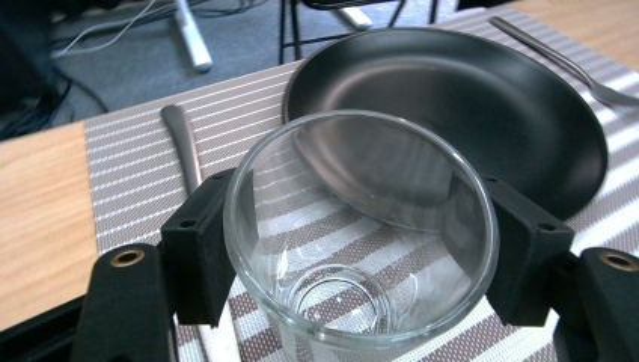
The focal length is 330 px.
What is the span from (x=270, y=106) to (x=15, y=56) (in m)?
1.249

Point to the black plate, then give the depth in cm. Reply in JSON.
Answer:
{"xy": [483, 97], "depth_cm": 25.6}

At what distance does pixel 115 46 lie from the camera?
1.441 metres

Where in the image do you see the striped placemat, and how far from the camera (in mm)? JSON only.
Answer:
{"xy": [136, 174], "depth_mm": 226}

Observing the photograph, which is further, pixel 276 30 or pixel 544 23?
pixel 276 30

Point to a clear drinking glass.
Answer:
(362, 233)

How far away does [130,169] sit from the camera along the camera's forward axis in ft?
0.750

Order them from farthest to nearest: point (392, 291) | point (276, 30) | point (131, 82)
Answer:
point (276, 30) > point (131, 82) > point (392, 291)

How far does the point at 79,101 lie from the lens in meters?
1.213

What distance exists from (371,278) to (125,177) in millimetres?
179

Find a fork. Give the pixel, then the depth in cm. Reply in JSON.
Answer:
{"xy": [603, 92], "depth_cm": 27.3}

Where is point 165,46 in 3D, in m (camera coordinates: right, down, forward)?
(-0.680, -0.595, 1.430)

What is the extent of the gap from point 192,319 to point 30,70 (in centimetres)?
142.6

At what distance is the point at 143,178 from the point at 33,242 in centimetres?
7.0

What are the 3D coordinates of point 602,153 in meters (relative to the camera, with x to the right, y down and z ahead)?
(0.174, -0.017, 0.200)

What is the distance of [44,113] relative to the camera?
1.174m

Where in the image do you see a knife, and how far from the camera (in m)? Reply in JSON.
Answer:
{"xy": [184, 142], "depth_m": 0.236}

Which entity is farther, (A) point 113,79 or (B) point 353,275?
(A) point 113,79

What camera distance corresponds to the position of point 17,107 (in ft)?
3.776

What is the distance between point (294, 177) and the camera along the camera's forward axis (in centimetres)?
10.6

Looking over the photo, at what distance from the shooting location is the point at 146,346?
0.157 feet

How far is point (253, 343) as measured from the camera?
6.32 inches
